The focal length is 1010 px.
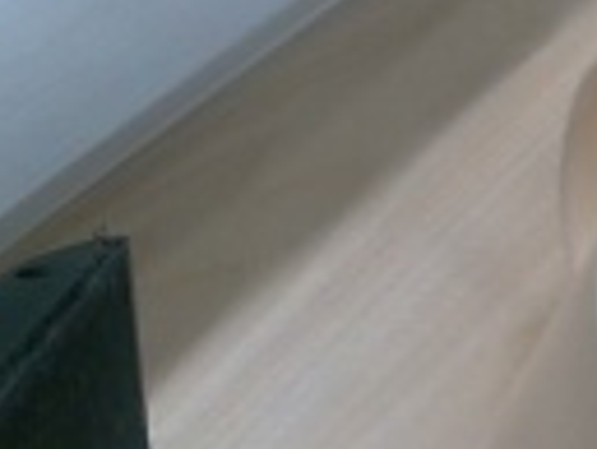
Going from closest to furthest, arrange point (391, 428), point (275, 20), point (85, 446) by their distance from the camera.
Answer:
point (85, 446)
point (391, 428)
point (275, 20)

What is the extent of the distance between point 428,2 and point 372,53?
0.083ft

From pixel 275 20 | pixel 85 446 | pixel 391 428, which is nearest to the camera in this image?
pixel 85 446

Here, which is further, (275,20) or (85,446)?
(275,20)

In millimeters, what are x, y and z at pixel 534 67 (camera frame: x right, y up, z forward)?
(65, 43, 268)

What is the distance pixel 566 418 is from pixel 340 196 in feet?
0.369

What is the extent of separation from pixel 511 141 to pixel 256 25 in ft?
0.231

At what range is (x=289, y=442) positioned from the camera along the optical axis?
21.3 centimetres

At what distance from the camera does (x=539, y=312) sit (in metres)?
0.230

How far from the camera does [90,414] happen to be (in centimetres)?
8.9

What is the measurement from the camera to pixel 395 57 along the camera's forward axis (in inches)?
10.55

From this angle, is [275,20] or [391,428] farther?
[275,20]

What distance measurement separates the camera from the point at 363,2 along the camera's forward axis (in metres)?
0.278

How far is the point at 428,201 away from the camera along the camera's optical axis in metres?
0.245

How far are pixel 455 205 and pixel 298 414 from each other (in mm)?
66

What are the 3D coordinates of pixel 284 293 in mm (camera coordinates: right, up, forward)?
(-2, -16, 231)

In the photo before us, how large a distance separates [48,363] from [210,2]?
0.609 ft

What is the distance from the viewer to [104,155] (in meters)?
0.236

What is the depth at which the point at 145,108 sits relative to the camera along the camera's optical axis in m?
0.238

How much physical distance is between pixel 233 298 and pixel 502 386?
0.063 metres

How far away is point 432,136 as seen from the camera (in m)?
0.255

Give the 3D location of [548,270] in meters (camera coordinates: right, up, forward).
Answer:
(0.060, -0.011, 0.236)
